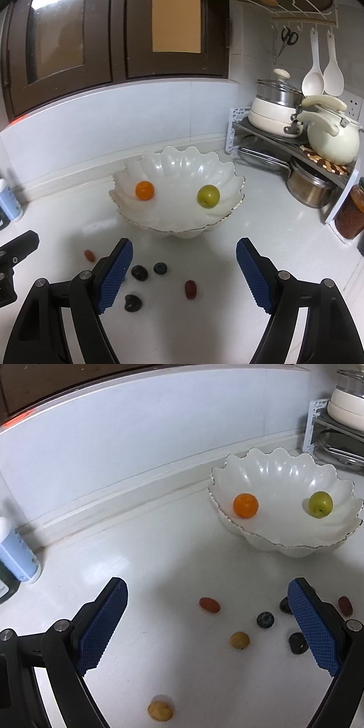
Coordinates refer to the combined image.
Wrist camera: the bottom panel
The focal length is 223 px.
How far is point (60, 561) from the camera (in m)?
0.343
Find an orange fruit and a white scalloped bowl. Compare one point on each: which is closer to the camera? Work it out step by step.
Orange fruit: pixel (245, 506), depth ≈ 37.8 cm
White scalloped bowl: pixel (336, 543), depth ≈ 26.4 cm
Depths: 26.4 < 37.8
Answer: white scalloped bowl
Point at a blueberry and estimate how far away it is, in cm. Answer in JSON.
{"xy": [265, 620], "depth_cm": 25.1}
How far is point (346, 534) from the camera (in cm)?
29.2
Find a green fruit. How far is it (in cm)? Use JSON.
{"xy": [320, 504], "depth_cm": 37.4}
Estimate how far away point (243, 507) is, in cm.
37.8
